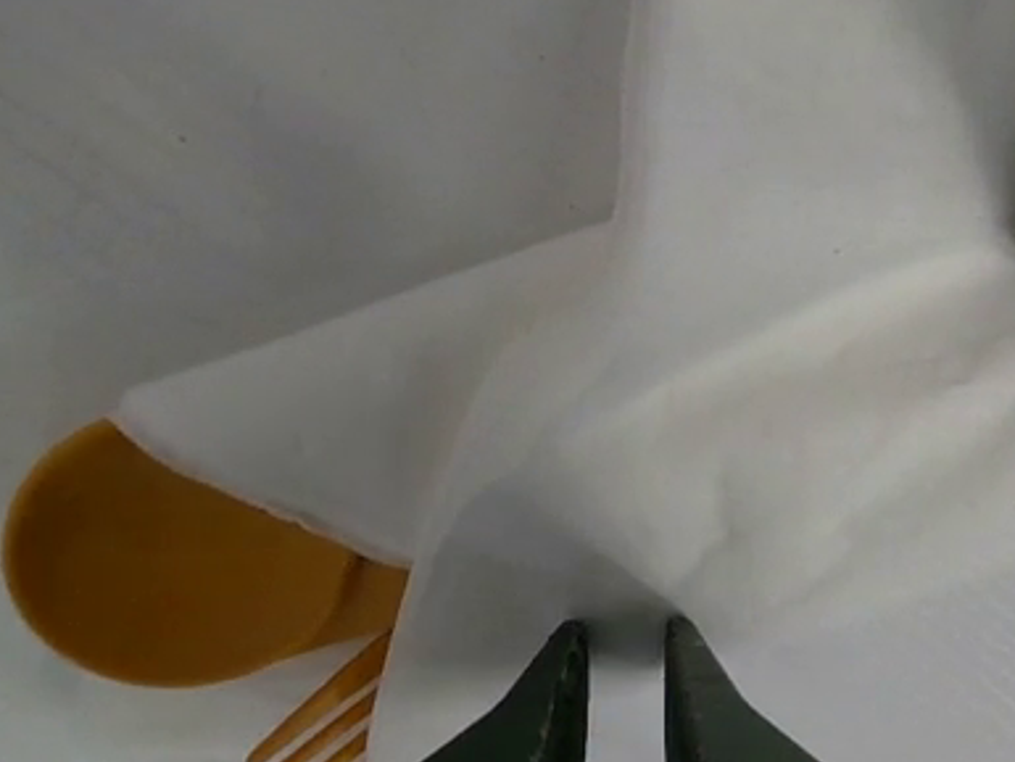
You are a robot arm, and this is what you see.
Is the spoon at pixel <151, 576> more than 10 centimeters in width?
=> no
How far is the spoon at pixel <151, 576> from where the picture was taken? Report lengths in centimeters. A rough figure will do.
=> Estimated at 16 centimeters.
